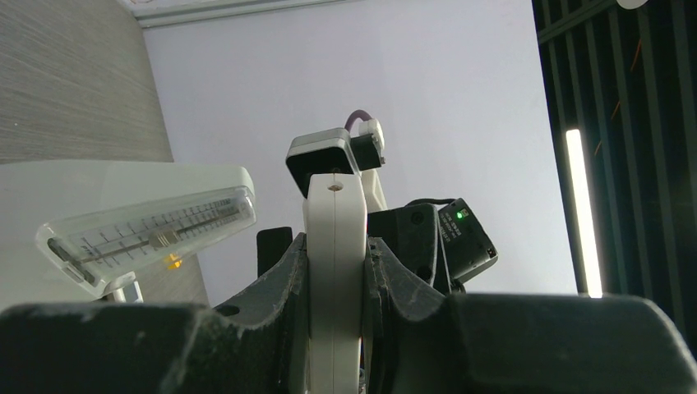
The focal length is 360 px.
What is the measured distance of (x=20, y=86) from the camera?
33.7 cm

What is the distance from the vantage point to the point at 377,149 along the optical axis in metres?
0.249

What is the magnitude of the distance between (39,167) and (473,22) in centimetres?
89.3

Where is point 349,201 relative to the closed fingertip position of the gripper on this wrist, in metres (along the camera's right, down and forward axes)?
(0.004, -0.017, -0.033)

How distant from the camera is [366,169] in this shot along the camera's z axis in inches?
9.72

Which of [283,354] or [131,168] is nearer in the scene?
[283,354]

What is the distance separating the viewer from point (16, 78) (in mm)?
334

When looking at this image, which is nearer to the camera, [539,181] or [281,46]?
[281,46]

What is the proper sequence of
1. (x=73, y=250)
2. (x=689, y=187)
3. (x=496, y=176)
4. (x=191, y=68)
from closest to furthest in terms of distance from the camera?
(x=73, y=250) → (x=191, y=68) → (x=496, y=176) → (x=689, y=187)

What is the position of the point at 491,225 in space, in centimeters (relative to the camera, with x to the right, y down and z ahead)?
(36.0, 6.9, 89.4)

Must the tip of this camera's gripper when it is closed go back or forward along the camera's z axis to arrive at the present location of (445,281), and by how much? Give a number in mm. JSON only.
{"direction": "forward", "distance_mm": 57}

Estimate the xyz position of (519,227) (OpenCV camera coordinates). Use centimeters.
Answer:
(44.0, 7.7, 90.8)

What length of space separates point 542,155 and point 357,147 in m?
0.832

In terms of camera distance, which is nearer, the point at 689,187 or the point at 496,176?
the point at 496,176

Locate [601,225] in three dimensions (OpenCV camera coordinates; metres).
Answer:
(1.578, 0.172, 2.196)

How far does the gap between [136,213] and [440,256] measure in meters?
0.216

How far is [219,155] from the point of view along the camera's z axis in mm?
789

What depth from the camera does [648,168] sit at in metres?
1.886

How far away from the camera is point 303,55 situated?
0.808 meters

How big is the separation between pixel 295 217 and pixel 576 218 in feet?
7.367

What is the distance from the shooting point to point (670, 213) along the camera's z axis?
1792 millimetres

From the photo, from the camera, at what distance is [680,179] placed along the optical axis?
1.762m

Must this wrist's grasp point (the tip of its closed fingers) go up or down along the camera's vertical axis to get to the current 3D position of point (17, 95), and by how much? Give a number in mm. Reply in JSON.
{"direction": "up", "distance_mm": 115}

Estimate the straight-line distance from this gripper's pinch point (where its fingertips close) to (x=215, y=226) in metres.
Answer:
0.171

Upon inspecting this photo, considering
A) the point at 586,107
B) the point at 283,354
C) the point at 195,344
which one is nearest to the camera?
the point at 195,344

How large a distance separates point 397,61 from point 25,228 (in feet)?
2.528

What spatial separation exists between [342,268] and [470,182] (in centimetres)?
82.6
